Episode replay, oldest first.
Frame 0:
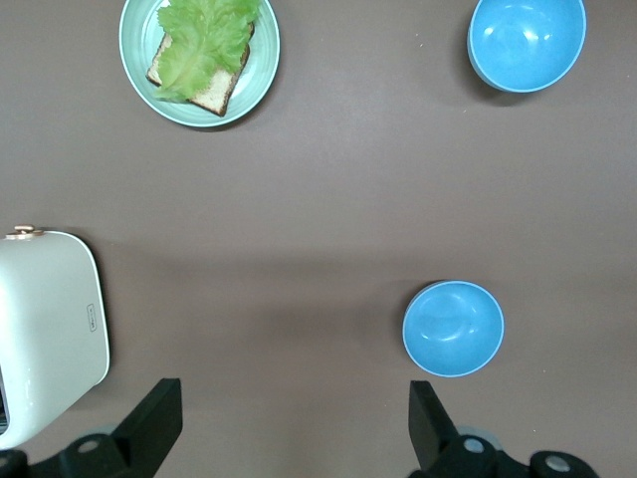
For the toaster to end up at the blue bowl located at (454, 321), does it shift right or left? Right
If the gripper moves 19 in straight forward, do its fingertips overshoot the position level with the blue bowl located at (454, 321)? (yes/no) Yes
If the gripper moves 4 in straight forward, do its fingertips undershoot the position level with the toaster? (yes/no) Yes
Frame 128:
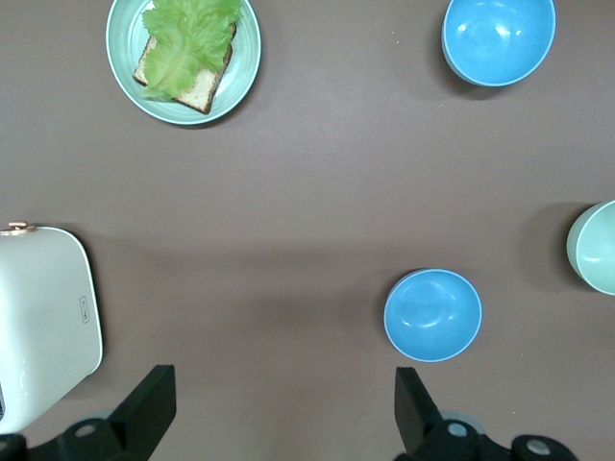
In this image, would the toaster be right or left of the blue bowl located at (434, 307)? Left
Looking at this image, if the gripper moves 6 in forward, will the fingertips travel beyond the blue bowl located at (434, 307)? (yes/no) No
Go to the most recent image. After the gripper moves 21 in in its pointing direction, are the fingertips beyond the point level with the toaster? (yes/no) Yes
